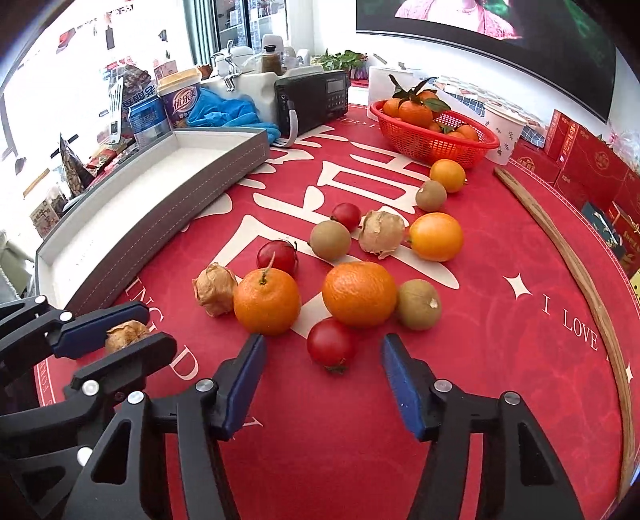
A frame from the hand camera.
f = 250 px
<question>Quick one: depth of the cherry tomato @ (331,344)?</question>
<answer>Approx. 10.8cm</answer>
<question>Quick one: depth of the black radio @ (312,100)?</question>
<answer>Approx. 28.4cm</answer>
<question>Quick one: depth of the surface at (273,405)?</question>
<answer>Approx. 10.7cm</answer>
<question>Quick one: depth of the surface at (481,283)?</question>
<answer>Approx. 14.7cm</answer>
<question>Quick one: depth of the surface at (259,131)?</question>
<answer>Approx. 23.0cm</answer>
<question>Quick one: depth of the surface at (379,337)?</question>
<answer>Approx. 12.8cm</answer>
